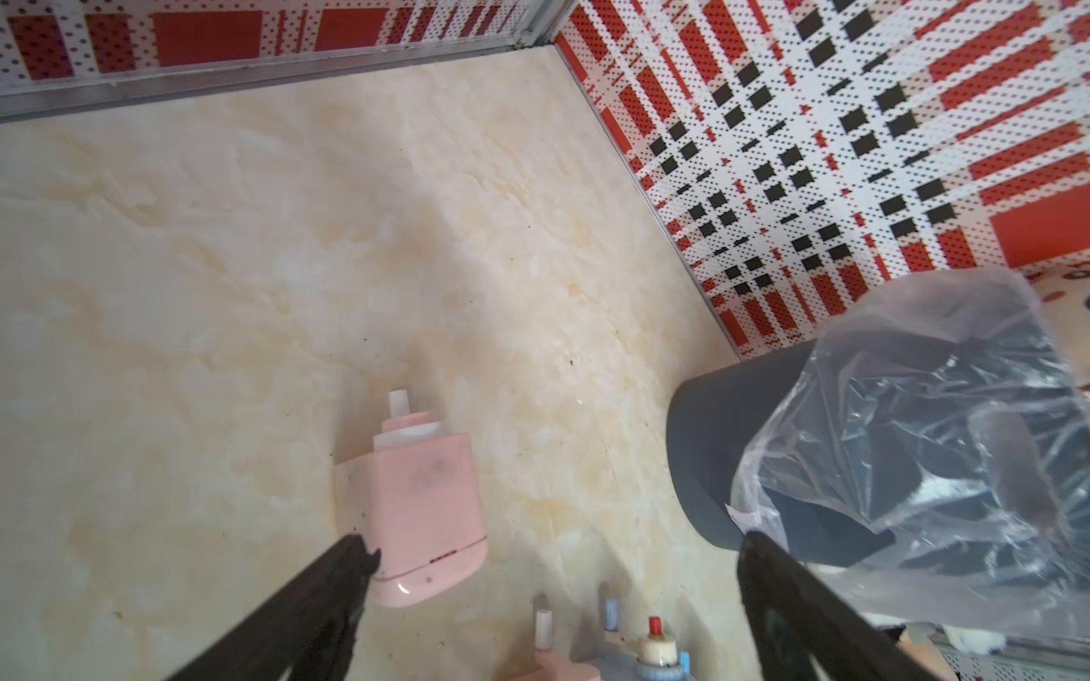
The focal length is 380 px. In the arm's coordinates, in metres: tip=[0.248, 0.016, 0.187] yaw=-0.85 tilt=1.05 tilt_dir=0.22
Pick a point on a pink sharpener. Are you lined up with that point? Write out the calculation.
Pink sharpener: at (422, 502)
Spot straight below the gripper: (400, 534)
Offset right in the image ≈ 0.009 m
Offset up in the image ≈ 0.012 m
Image right, in the arm's axes = (cos(yaw), sin(yaw)) = (cos(-0.85), sin(-0.85)) = (0.660, -0.751)
Image up, in the arm's axes = (-sin(yaw), cos(yaw)) = (0.751, 0.660)
Move = offset right * image right + offset up * image up = 0.009 * (0.660, -0.751) + 0.012 * (0.751, 0.660) = (0.015, 0.001) m
Target = tip + move = (0.248, 0.016) + (0.015, 0.001) = (0.263, 0.017) m
Distance to move = sqrt(0.015^2 + 0.001^2) = 0.015 m
Lined up (within 0.02 m)? 0.015 < 0.02, so yes
